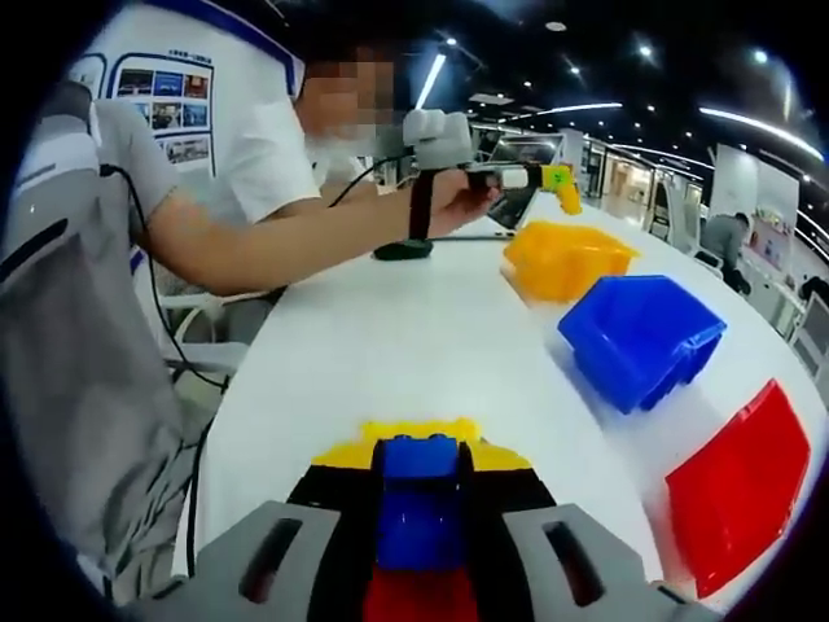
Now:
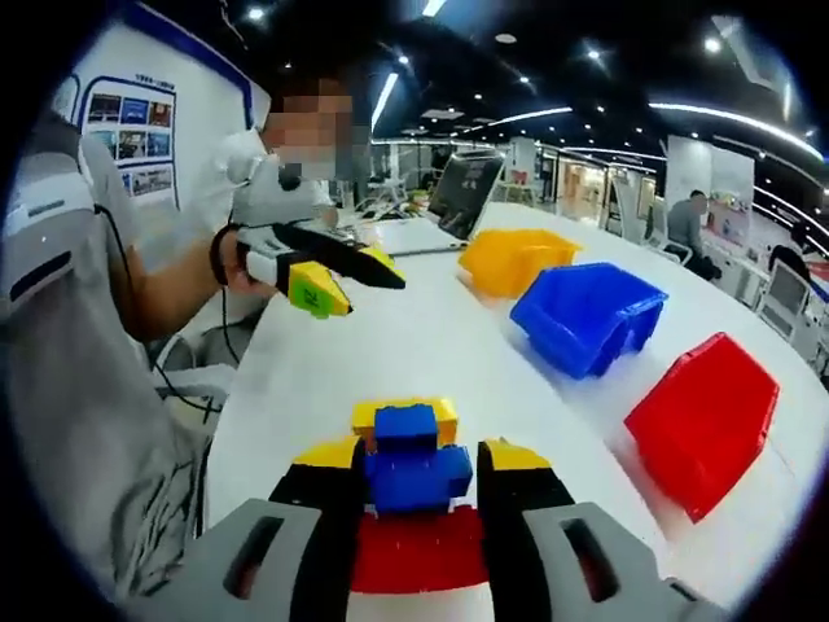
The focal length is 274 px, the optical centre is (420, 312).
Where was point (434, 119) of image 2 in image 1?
[482, 104]
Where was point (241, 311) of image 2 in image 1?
[268, 285]
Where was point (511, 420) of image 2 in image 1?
[544, 454]
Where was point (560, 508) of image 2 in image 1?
on the gripper
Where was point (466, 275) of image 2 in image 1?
[511, 269]
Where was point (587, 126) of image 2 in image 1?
[636, 124]
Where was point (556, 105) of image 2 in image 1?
[606, 100]
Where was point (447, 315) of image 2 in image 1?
[486, 314]
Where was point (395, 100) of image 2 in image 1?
[443, 82]
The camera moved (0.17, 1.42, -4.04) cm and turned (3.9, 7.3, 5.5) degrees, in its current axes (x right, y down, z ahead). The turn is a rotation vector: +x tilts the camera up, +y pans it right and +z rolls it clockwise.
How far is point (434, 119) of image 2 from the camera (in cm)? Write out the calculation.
Match in image 1: (482, 104)
Lens distortion: too large to triangulate
Estimated depth ≈ 476.1 cm
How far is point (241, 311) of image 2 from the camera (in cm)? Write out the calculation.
Match in image 1: (268, 285)
Lens distortion: too large to triangulate
Estimated depth ≈ 53.4 cm
